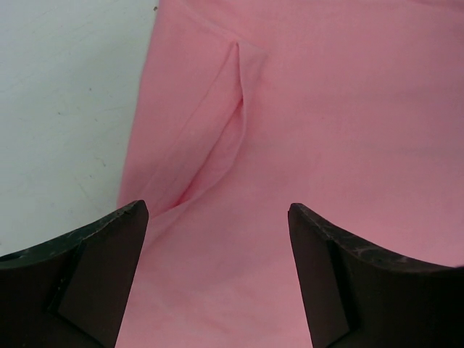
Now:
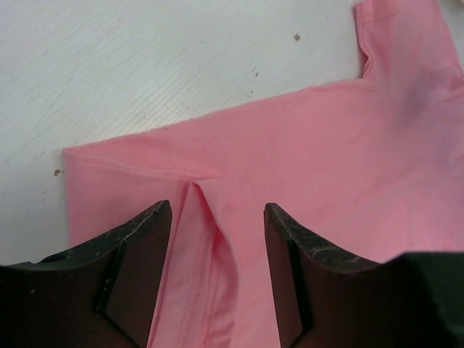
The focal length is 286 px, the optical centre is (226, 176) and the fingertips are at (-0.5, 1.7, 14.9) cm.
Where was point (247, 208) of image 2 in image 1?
[282, 92]
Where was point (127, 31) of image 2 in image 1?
out of view
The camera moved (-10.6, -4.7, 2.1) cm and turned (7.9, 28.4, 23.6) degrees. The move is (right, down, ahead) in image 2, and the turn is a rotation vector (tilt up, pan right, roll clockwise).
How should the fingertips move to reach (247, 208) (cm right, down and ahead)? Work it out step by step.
Same point in image 1: (282, 92)
Lens distortion: small
Corrected for the turn = (282, 92) rotated by (-7.9, -28.4, -23.6) degrees = (109, 144)
Shift in x = 109 - 247 = -138 px
Pixels from centre = 109 - 226 = -117 px
Depth = (focal length * move right - pixels from centre * move ahead) / shift = (286 * (-10.6) - (-117) * 2.1) / (-138) = (-3031.6 - (-245.7)) / (-138) = -2785.9 / (-138) = 20.2 cm
Right of the camera = (x - centre x) * depth / focal length = (247 - 226) * 20.2 / 286 = 1.5 cm
Down from the camera = (y - centre y) * depth / focal length = (208 - 176) * 20.2 / 286 = 2.3 cm
From the fingertips = (right, down, depth) - fingertips = (1.5, 2.3, 20.2) - (-0.5, 1.7, 14.9) = (2.0, 0.6, 5.3) cm
Would closing now pinch that exact spot? no
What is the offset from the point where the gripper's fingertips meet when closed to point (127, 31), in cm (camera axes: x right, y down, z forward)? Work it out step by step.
Same point in image 1: out of view, so can't triangulate
Depth ~ 17.8 cm
Right of the camera ~ -6.2 cm
Down from the camera ~ -9.2 cm
From the fingertips = (right, down, depth) - fingertips = (-6.2, -9.2, 17.8) - (-0.5, 1.7, 14.9) = (-5.7, -10.9, 2.9) cm
Would closing now pinch that exact spot? no
